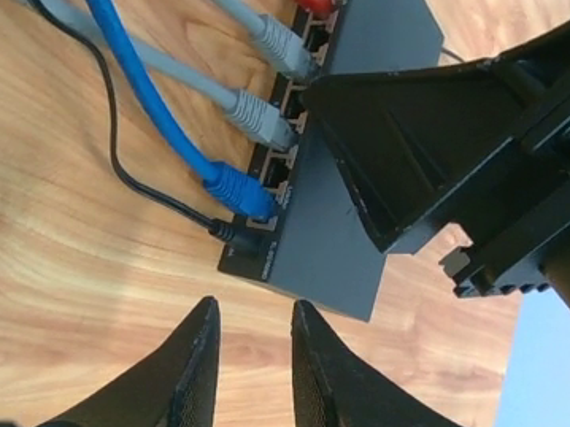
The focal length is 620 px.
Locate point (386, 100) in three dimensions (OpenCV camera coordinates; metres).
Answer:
(0.034, -0.038, 0.212)

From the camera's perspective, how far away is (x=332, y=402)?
0.086 m

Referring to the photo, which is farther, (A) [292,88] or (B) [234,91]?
(A) [292,88]

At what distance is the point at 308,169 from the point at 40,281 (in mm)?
111

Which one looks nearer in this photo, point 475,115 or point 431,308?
point 475,115

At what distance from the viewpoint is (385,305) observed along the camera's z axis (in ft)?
1.283

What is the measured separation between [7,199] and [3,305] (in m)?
0.030

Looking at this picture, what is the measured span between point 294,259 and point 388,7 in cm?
12.0

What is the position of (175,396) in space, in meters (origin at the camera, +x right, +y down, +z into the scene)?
(-0.015, 0.026, 0.086)

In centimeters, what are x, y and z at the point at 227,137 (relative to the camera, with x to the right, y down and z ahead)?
(-2.2, -2.9, 23.7)

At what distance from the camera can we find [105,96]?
0.186 m

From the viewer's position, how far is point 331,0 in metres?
0.247

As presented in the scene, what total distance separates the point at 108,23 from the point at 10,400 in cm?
10.9

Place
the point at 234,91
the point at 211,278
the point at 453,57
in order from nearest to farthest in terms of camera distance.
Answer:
the point at 234,91 → the point at 211,278 → the point at 453,57

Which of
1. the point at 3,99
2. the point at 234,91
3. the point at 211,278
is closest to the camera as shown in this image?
the point at 3,99

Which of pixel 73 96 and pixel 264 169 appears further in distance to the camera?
pixel 264 169

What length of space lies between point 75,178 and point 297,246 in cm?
9.4

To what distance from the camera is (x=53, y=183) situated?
0.572 feet

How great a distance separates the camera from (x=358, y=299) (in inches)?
11.47

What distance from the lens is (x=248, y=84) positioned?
24.3 cm

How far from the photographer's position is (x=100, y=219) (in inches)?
7.50

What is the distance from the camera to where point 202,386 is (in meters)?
0.101

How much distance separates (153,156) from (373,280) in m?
0.141
